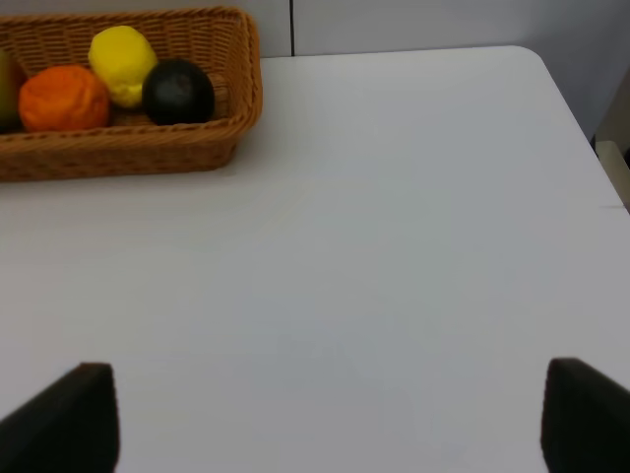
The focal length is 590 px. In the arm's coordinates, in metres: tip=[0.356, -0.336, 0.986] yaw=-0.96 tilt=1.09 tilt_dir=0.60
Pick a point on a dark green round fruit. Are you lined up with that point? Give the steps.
Dark green round fruit: pixel (178, 93)
Where the gripper would land if lowered straight down: below the image
Offset right in the image ≈ -0.113 m
Offset up in the image ≈ 0.372 m
Image right, in the arm's axes = (cos(yaw), sin(yaw)) = (cos(-0.96), sin(-0.96)) = (0.574, -0.819)
Image up, in the arm's axes = (-sin(yaw), cos(yaw)) = (0.819, 0.574)
Move = offset right × image right + offset up × image up = -0.113 × (0.574, -0.819) + 0.372 × (0.819, 0.574) = (0.240, 0.306) m
Goal = tip + move = (0.356, -0.336) + (0.240, 0.306) = (0.596, -0.030) m
Length of the move = √(0.240² + 0.306²) = 0.389 m
Lined up (within 0.02 m)? 0.389 ≥ 0.02, so no
